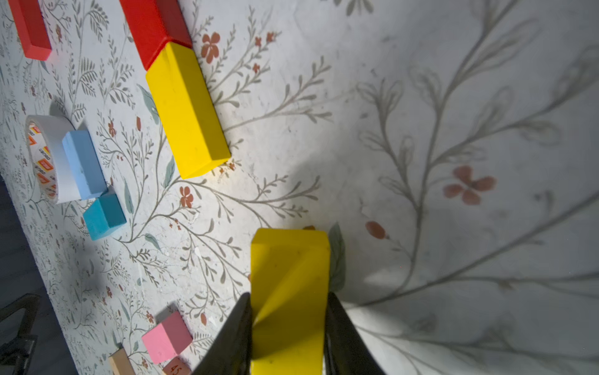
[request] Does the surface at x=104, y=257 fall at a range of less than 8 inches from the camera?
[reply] No
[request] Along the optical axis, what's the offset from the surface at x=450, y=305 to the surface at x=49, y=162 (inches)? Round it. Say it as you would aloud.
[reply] Seven inches
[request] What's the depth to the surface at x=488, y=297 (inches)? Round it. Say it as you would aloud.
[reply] Three inches
